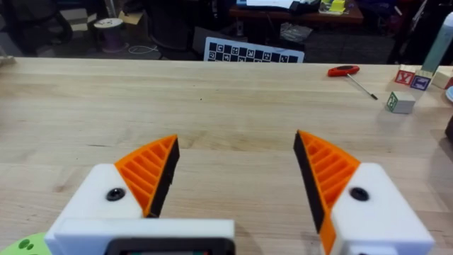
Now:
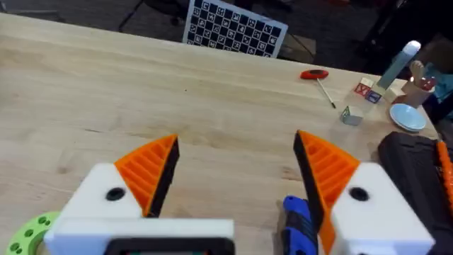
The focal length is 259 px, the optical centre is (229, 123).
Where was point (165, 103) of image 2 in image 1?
[178, 113]
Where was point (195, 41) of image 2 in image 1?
hidden
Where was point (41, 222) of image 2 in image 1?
[23, 247]
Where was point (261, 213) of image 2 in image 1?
[308, 221]
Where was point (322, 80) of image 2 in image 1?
[353, 75]
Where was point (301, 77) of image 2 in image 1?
[329, 75]
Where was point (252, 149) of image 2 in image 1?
[284, 149]
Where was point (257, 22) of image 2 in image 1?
[272, 54]
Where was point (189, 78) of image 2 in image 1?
[204, 88]
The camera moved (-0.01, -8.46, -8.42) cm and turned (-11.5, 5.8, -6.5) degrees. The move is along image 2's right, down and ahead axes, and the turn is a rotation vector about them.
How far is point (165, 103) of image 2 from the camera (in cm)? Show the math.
Match in image 1: (178, 113)
Lens distortion: small
With the camera's turn undone = (178, 113) rotated by (11.5, -5.8, 6.5) degrees = (153, 51)
Shift in y = 51 - 103 = -52 px
Pixels from centre = 51 - 123 = -72 px
Depth = (focal length × move down - pixels from centre × move ahead) / shift = (259 × (-8.46) - (-72) × (-8.42)) / (-52) = (-2191.14 - 606.24) / (-52) = -2797.38 / (-52) = 53.8 cm
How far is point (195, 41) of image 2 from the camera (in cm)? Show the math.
Match in image 1: hidden, so can't triangulate
Estimated depth ≈ 172.1 cm
